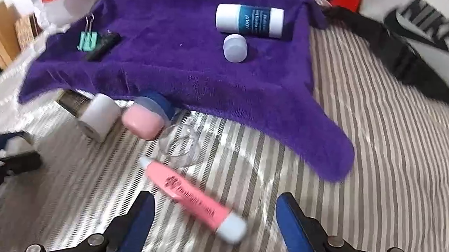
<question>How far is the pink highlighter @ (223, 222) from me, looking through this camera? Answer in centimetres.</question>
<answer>12 centimetres</answer>
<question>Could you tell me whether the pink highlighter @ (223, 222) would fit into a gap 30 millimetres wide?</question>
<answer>yes</answer>
